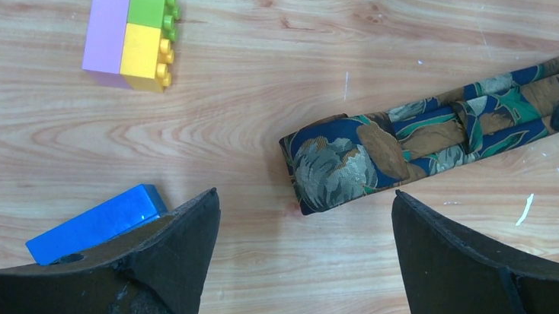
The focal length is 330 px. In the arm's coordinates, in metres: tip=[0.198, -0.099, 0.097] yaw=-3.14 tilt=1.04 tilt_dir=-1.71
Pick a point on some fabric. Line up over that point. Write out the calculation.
Fabric: pixel (356, 156)
Going straight down, the gripper lands at: (275, 199)
Gap right in the image ≈ 0.040 m
Gap up in the image ≈ 0.026 m
Image right, in the arm's axes = (cos(yaw), sin(yaw)) = (cos(-3.14), sin(-3.14)) = (-1.000, -0.002)
Image up, in the arm's axes = (-sin(yaw), cos(yaw)) = (0.002, -1.000)
Move = gap right * image right + gap up * image up = 0.040 * (-1.000, -0.002) + 0.026 * (0.002, -1.000) = (-0.040, -0.026) m
Target = tip + move = (0.198, -0.099) + (-0.040, -0.026) = (0.158, -0.125) m
Length of the move = sqrt((-0.040)^2 + (-0.026)^2) = 0.048 m
Lined up before the move (within 0.02 m)? 0.048 >= 0.02, so no
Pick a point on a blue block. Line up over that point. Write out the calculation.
Blue block: pixel (135, 207)
Going straight down, the gripper lands at: (275, 199)
Gap right in the image ≈ -0.084 m
Gap up in the image ≈ -0.007 m
Image right, in the arm's axes = (cos(yaw), sin(yaw)) = (cos(-3.14), sin(-3.14)) = (-1.000, -0.002)
Image up, in the arm's axes = (-sin(yaw), cos(yaw)) = (0.002, -1.000)
Move = gap right * image right + gap up * image up = -0.084 * (-1.000, -0.002) + (-0.007) * (0.002, -1.000) = (0.084, 0.007) m
Target = tip + move = (0.198, -0.099) + (0.084, 0.007) = (0.282, -0.092) m
Length of the move = sqrt(0.084^2 + 0.007^2) = 0.084 m
Lined up before the move (within 0.02 m)? 0.084 >= 0.02, so no
